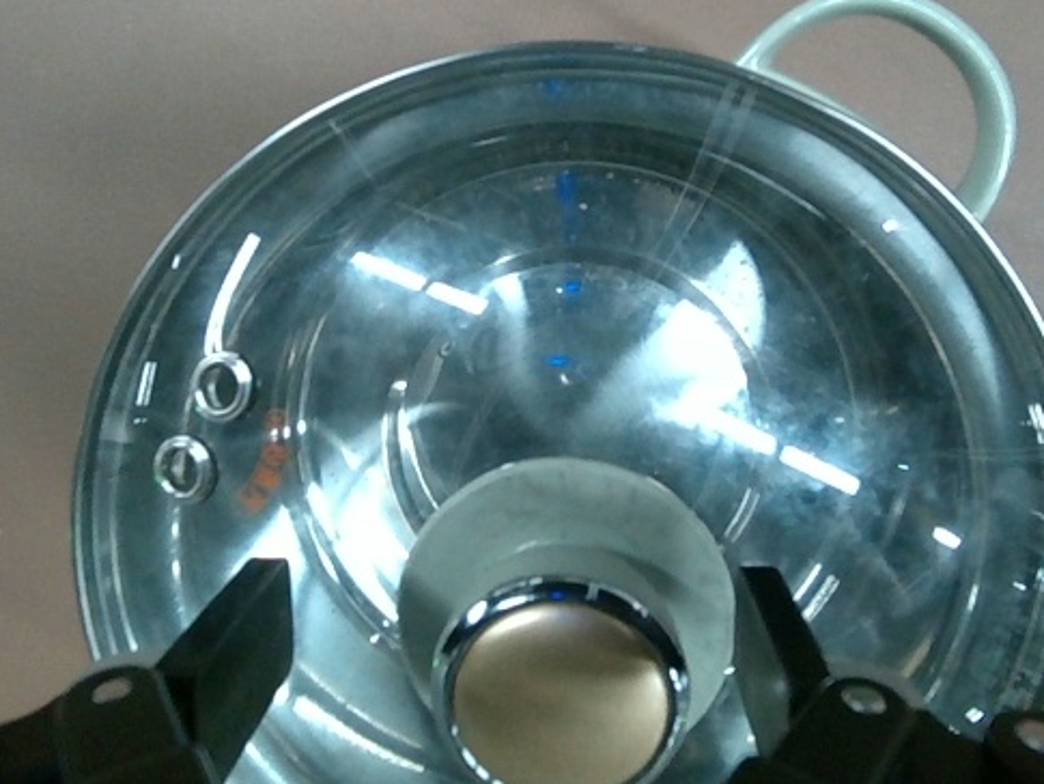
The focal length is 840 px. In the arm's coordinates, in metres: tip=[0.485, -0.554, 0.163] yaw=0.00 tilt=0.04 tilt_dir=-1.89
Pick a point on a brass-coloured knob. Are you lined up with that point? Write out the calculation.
Brass-coloured knob: at (565, 675)
Going straight down, the gripper lands at: (514, 615)
Error right in the picture ≈ 0.010 m
Error up in the picture ≈ 0.002 m
Picture right, in the arm's axes = (cos(yaw), sin(yaw)) = (cos(0.00), sin(0.00)) = (1.000, 0.000)
Picture up, in the arm's axes = (-sin(yaw), cos(yaw)) = (0.000, 1.000)
Move = error right × picture right + error up × picture up = 0.010 × (1.000, 0.000) + 0.002 × (0.000, 1.000) = (0.010, 0.002) m
New position = tip + move = (0.485, -0.554) + (0.010, 0.002) = (0.495, -0.552) m
Length of the move = √(0.010² + 0.002²) = 0.010 m
Lined up (within 0.02 m)? 0.010 < 0.02, so yes
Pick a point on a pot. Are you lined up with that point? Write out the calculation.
Pot: at (582, 421)
Going straight down, the gripper lands at: (514, 615)
Error right in the picture ≈ 0.014 m
Error up in the picture ≈ 0.024 m
Picture right, in the arm's axes = (cos(yaw), sin(yaw)) = (cos(0.00), sin(0.00)) = (1.000, 0.000)
Picture up, in the arm's axes = (-sin(yaw), cos(yaw)) = (0.000, 1.000)
Move = error right × picture right + error up × picture up = 0.014 × (1.000, 0.000) + 0.024 × (0.000, 1.000) = (0.014, 0.024) m
New position = tip + move = (0.485, -0.554) + (0.014, 0.024) = (0.499, -0.530) m
Length of the move = √(0.014² + 0.024²) = 0.028 m
Lined up (within 0.02 m)? 0.028 ≥ 0.02, so no
